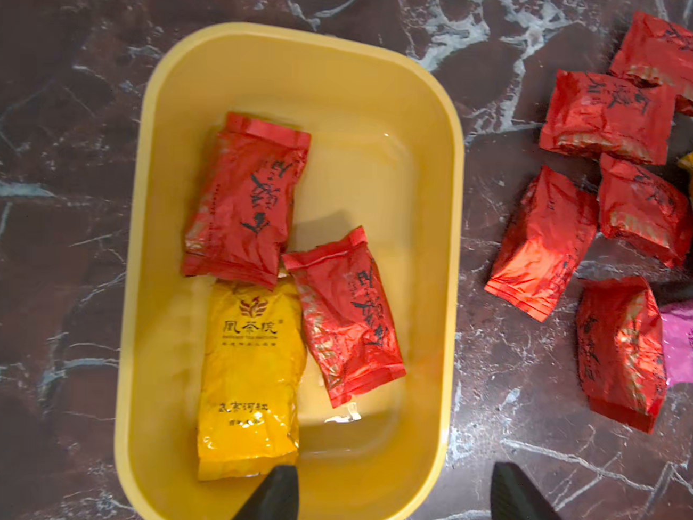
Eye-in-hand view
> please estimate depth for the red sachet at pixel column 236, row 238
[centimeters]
~21.0 centimeters.
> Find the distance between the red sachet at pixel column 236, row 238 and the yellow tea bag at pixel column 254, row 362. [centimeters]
~6.8 centimeters.
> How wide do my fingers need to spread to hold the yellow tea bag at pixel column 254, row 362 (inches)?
~2.1 inches.
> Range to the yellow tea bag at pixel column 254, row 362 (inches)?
~8.0 inches.
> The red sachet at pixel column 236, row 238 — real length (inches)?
~3.8 inches.
